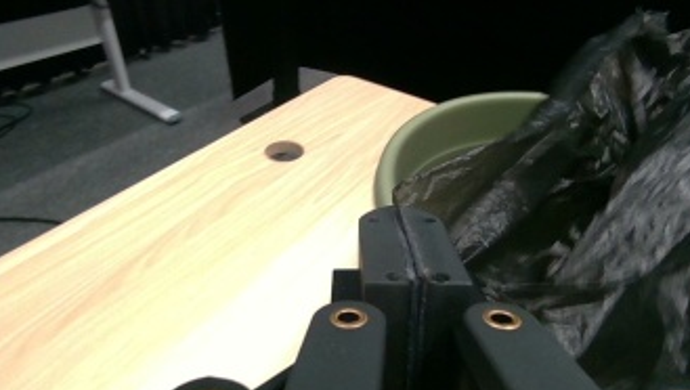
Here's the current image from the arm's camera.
- Pick the farther one: the point at <300, 296> or the bin at <437, 137>.
= point at <300, 296>
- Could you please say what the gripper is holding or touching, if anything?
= The gripper's closed fingers appear to be pinching the edge of the black plastic bag.
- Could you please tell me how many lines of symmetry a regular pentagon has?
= A regular pentagon has five lines of symmetry.
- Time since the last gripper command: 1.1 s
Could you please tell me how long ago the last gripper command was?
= 1.1 seconds ago.
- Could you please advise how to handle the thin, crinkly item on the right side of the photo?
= Grip it gently and lift it slowly, since thin plastic can tear or snag easily.
- Of the point at <479, 365> and the point at <233, 305>, which one is farther from the camera?
= point at <233, 305>
- Would the point at <229, 267> be farther from the viewpoint than the point at <254, 344>? Answer yes or no.
= Yes.
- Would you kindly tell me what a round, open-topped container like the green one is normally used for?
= It is normally used for holding or collecting things.
